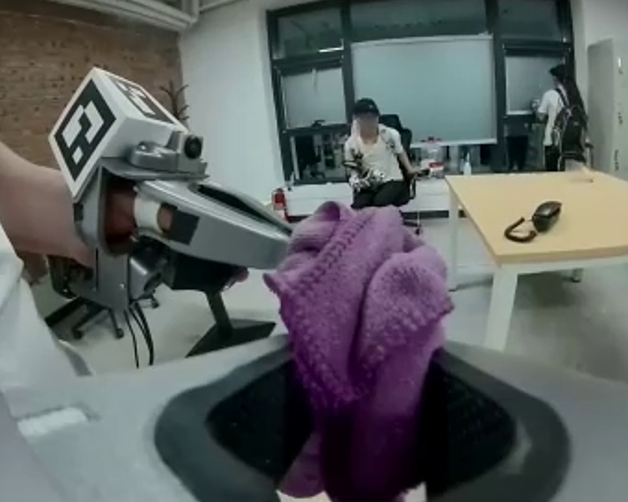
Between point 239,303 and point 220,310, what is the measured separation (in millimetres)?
478

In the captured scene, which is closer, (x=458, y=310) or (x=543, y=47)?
(x=458, y=310)

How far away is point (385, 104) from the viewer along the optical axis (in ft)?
8.909

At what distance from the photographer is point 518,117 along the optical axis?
2.317m

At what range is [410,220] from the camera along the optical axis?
282.6 cm

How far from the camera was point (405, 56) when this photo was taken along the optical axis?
2431 millimetres

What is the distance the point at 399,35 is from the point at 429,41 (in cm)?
34.1

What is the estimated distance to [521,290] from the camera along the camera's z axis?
149.6 centimetres

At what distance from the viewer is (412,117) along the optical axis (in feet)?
8.817

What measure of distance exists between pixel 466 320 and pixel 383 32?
2.987 meters

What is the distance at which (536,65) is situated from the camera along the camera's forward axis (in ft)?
6.562

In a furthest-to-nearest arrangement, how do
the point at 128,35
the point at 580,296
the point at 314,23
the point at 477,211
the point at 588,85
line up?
1. the point at 314,23
2. the point at 128,35
3. the point at 588,85
4. the point at 580,296
5. the point at 477,211

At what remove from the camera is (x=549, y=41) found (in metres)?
1.796

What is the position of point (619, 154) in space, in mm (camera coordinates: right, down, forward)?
(2734, -771, 1527)

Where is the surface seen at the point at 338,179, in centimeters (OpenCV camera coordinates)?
(27.9, -81.9, 314.8)

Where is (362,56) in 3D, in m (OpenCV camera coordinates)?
(0.482, -2.114, 2.557)

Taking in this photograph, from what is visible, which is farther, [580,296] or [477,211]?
[580,296]

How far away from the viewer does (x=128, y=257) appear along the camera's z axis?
182 millimetres

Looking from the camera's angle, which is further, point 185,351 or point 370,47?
point 370,47

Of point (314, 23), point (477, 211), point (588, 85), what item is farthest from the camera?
point (314, 23)

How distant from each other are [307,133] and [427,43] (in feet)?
5.618

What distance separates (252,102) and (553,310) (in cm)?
329.1

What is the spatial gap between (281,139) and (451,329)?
109.15 inches
